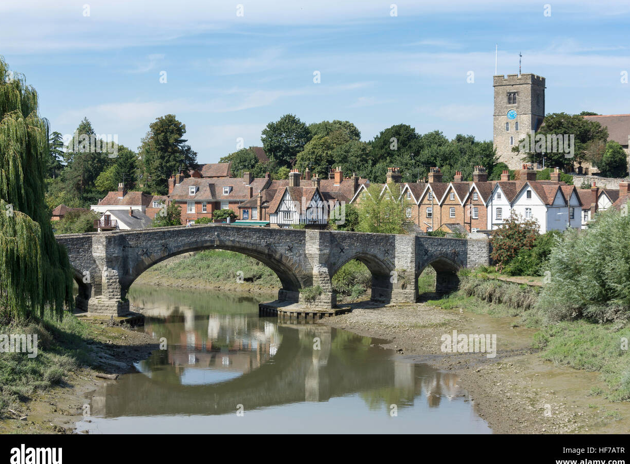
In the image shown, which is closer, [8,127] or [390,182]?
[8,127]

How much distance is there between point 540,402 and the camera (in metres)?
22.8

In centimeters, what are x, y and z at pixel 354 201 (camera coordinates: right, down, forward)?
(381, -295, 6881)

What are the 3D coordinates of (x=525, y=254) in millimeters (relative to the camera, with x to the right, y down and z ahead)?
(13313, 1391, 45291)

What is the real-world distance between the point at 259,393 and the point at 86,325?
9.80m

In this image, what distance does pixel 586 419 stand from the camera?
20.3m

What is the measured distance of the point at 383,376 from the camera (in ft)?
94.6

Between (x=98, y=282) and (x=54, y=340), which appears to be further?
(x=98, y=282)

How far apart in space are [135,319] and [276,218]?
32.9m

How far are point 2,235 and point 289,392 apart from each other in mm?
11441

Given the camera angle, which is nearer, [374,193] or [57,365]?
[57,365]

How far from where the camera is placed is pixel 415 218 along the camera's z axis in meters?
64.7

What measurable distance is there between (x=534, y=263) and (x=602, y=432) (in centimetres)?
2639

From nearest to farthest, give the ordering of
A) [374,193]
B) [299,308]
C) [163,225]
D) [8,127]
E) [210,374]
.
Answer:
[8,127]
[210,374]
[299,308]
[374,193]
[163,225]

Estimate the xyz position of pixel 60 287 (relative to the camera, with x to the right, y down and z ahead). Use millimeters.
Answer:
(-8729, 1895, 24618)

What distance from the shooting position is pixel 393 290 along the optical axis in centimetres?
4500

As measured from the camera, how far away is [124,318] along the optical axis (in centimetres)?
3511

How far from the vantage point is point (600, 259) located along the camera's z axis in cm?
2980

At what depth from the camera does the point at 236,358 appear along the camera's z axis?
3230cm

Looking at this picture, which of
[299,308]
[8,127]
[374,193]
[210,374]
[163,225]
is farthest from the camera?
[163,225]

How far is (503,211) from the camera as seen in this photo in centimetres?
6061

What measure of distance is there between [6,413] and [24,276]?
507 centimetres

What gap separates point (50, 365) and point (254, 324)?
1758cm
